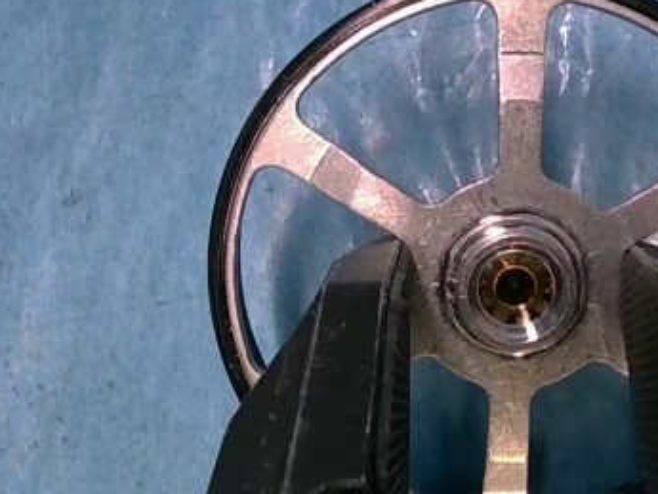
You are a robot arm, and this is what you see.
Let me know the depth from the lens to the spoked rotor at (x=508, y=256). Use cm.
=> It's 9.2 centimeters away.
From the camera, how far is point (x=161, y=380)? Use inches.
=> Roughly 5.3 inches from the viewpoint.
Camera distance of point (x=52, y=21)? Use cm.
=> It's about 15.6 centimeters away.
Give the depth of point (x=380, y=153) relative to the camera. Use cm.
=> Its depth is about 13.4 centimeters.
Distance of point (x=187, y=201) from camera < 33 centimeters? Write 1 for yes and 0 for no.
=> 1
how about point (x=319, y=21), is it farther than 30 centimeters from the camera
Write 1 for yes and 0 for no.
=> 0
